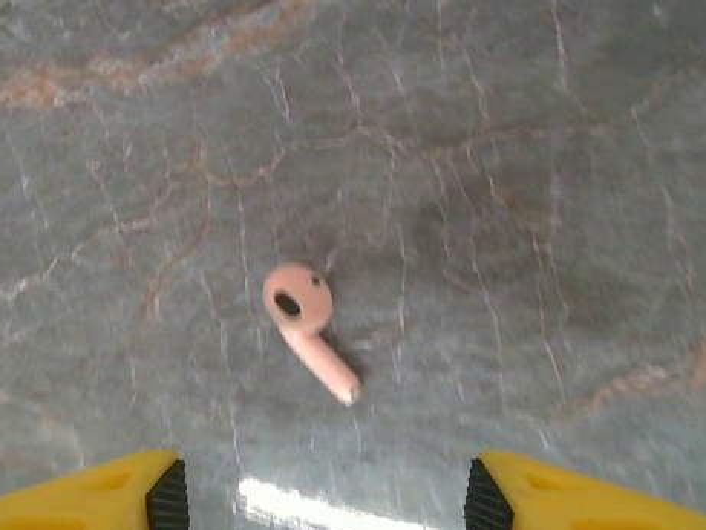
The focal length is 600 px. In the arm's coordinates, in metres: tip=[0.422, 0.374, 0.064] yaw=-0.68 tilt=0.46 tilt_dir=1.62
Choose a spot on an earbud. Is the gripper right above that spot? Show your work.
Earbud: pixel (296, 294)
Going straight down, the gripper lands at: (385, 391)
Gap right in the picture ≈ -0.015 m
Gap up in the picture ≈ 0.024 m
Picture right, in the arm's axes = (cos(yaw), sin(yaw)) = (cos(-0.68), sin(-0.68)) = (0.778, -0.629)
Picture up, in the arm's axes = (-sin(yaw), cos(yaw)) = (0.629, 0.778)
Move = gap right * picture right + gap up * picture up = -0.015 * (0.778, -0.629) + 0.024 * (0.629, 0.778) = (0.003, 0.028) m
Goal = tip + move = (0.422, 0.374) + (0.003, 0.028) = (0.425, 0.402) m
Length of the move = sqrt(0.003^2 + 0.028^2) = 0.028 m
Lined up (within 0.02 m)? 0.028 >= 0.02, so no
